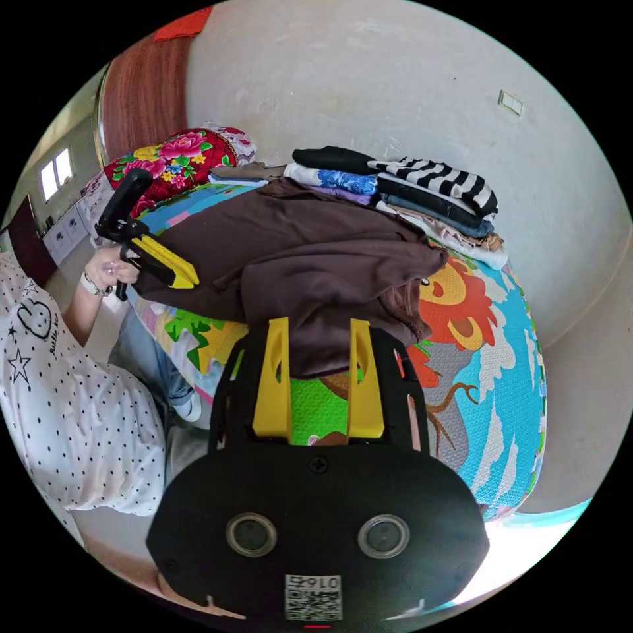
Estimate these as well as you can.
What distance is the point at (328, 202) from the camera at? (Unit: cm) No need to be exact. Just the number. 54
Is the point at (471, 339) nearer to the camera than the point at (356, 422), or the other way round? point at (356, 422)
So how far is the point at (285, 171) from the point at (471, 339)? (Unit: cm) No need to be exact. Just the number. 98
